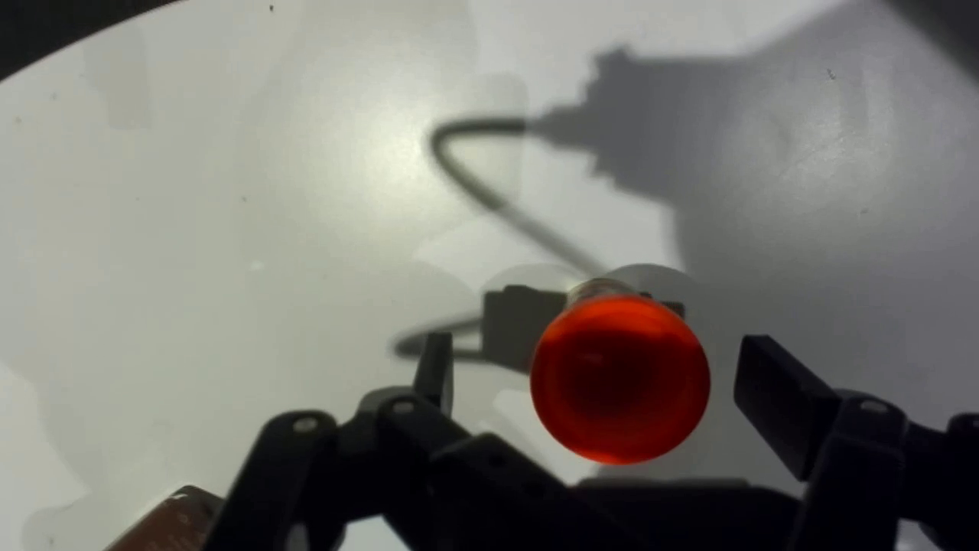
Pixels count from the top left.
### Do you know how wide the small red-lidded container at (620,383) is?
5.1 centimeters

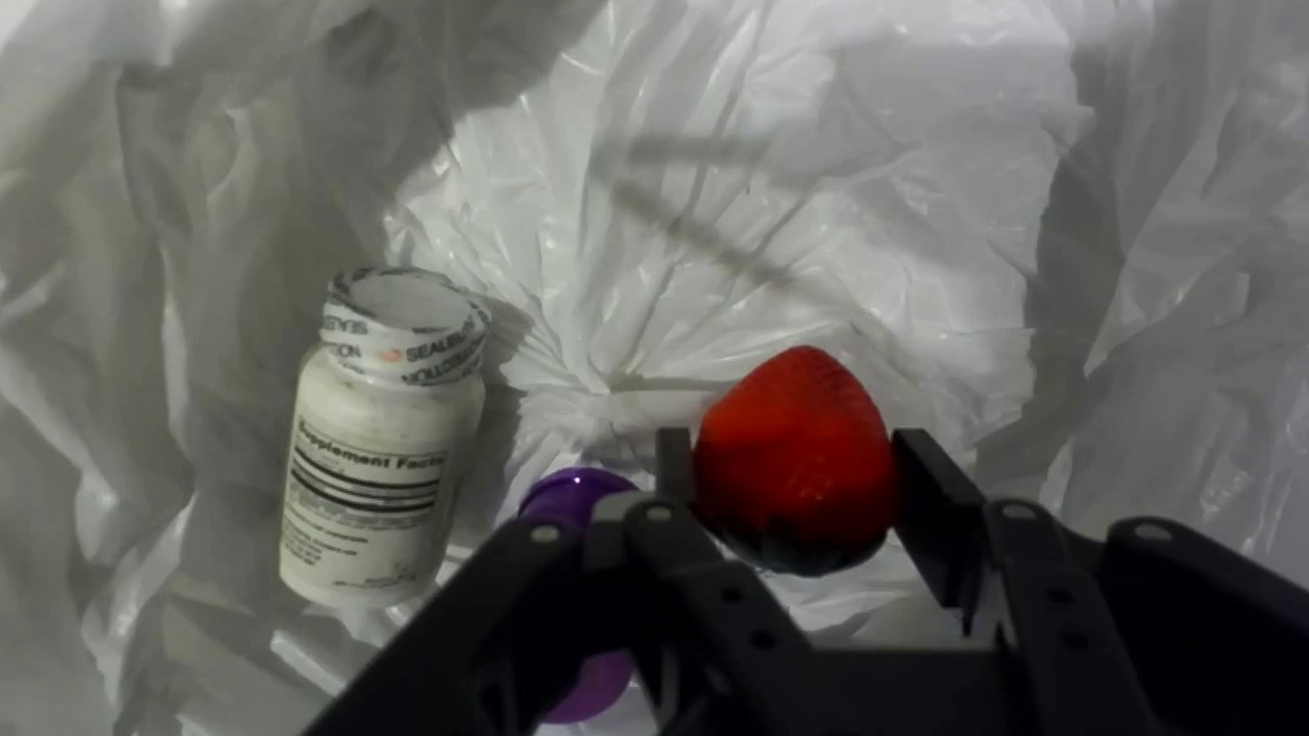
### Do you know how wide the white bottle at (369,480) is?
4.3 centimeters

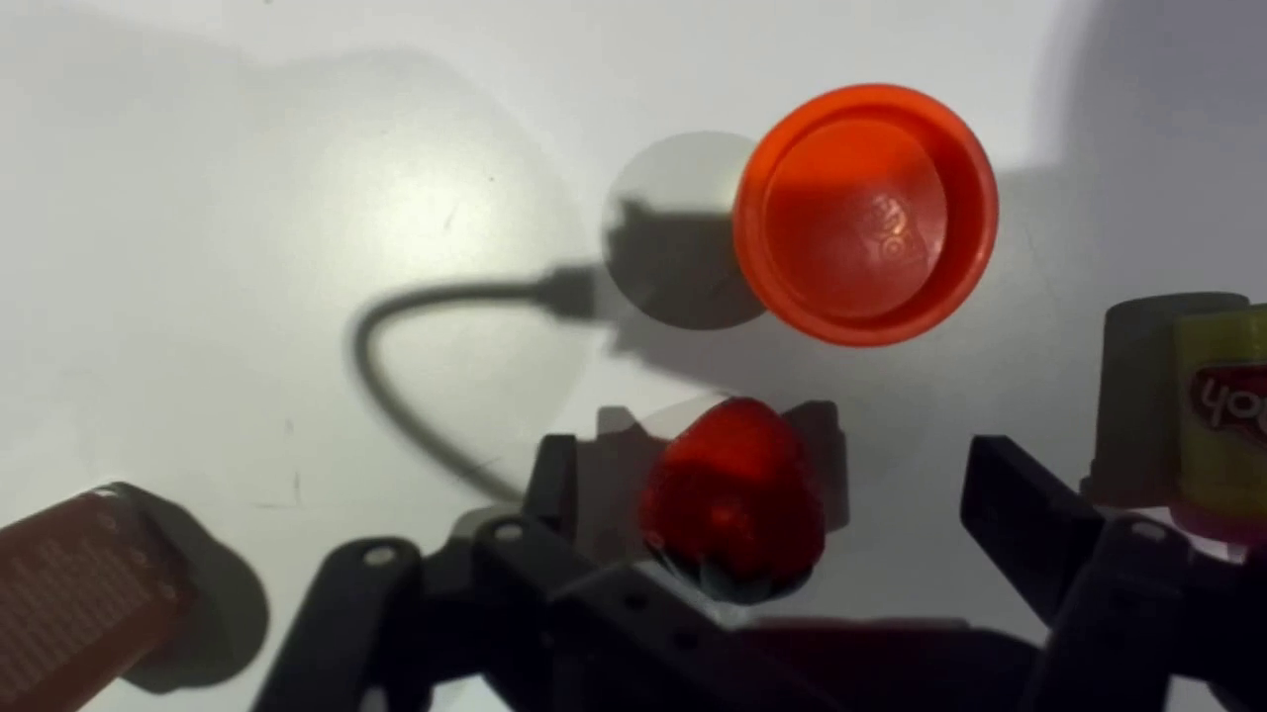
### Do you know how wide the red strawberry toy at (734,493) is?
4.5 centimeters

